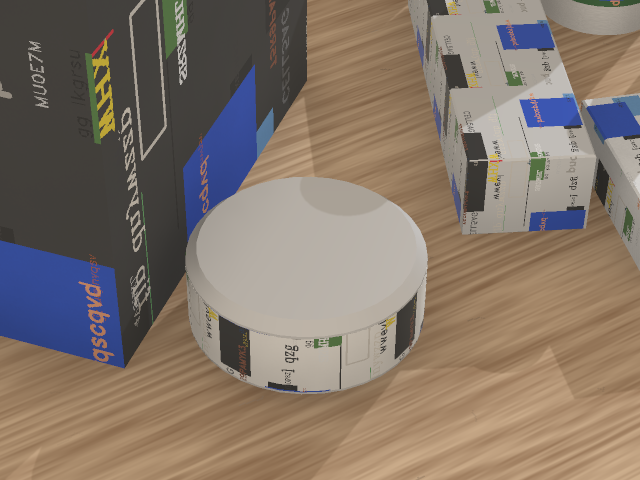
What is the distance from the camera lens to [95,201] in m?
0.506

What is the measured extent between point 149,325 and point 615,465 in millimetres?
171

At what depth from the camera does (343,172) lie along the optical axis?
640 mm

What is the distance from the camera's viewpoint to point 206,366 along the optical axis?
1.822 ft

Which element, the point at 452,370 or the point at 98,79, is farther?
the point at 452,370

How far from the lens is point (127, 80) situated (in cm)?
49.9

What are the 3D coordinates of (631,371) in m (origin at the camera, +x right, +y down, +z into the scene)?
(0.109, 0.046, 0.555)

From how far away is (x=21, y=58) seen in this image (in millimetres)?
479

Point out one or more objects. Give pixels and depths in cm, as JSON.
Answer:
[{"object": "can", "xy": [306, 285], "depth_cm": 53.6}]

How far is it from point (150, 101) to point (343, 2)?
23.8 cm

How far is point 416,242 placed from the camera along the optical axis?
0.554 metres

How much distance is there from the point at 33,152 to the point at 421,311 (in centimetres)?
14.7

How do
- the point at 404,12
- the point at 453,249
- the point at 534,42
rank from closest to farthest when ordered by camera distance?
the point at 453,249 < the point at 534,42 < the point at 404,12

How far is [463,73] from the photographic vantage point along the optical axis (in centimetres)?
63.1

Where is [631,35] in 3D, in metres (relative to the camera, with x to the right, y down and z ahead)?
(0.142, -0.093, 0.719)

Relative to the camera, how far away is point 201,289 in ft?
1.765

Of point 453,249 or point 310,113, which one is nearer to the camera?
point 453,249

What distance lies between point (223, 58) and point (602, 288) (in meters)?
0.164
